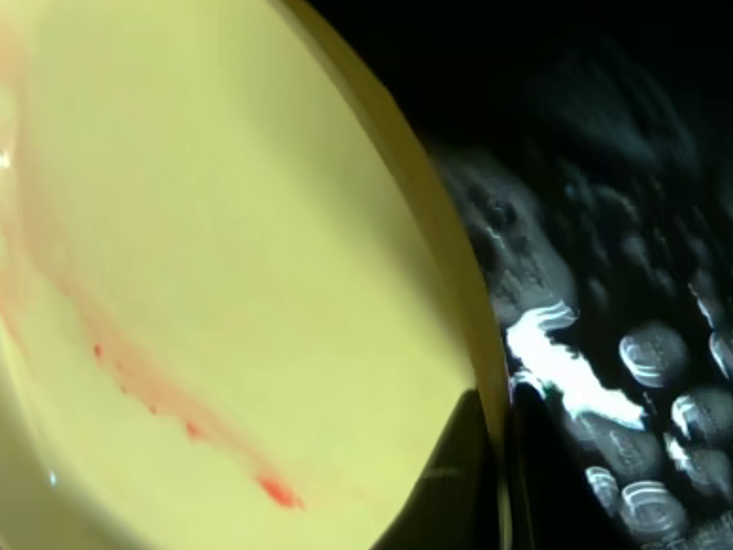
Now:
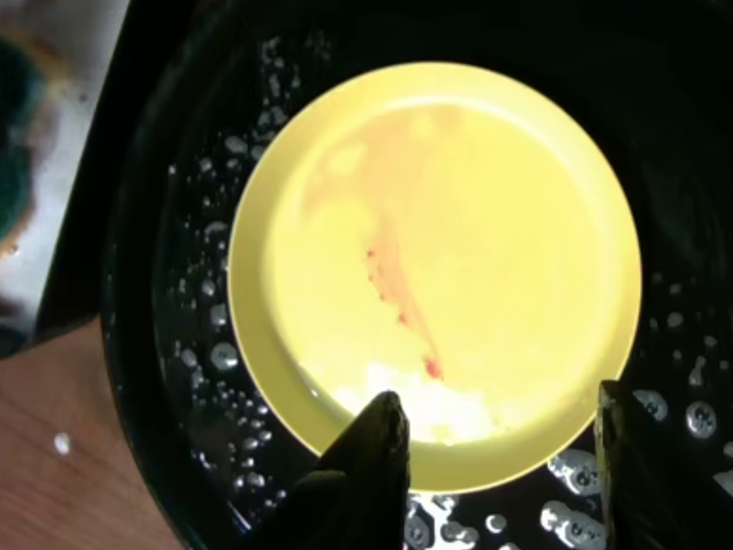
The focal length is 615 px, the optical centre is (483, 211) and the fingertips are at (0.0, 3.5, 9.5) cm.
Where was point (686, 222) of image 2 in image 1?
[611, 103]
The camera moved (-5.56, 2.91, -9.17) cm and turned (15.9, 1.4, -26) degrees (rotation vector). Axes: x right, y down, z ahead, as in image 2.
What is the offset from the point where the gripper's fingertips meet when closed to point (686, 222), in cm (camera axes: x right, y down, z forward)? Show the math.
In image 1: (611, 103)
Lens distortion: small
Corrected for the turn = (611, 103) rotated by (-15.9, -1.4, 26) degrees = (592, 333)
Parallax in y = 333 − 222 = 111 px
Pixels from centre = 333 − 211 = 122 px
Depth = (focal length × move down − pixels from centre × move ahead) / parallax = (615 × 2.91 − 122 × (-9.17)) / 111 = (1789.65 − (-1118.74)) / 111 = 2908.39 / 111 = 26.2 cm
Right of the camera = (x − centre x) × depth / focal length = (686 − 483) × 26.2 / 615 = 8.6 cm
Down from the camera = (y − centre y) × depth / focal length = (222 − 211) × 26.2 / 615 = 0.5 cm
Offset = (right, down, depth) − fingertips = (8.6, 0.5, 26.2) − (0.0, 3.5, 9.5) = (8.6, -3.0, 16.7) cm
If I closed now, would that point be between the fingertips? no
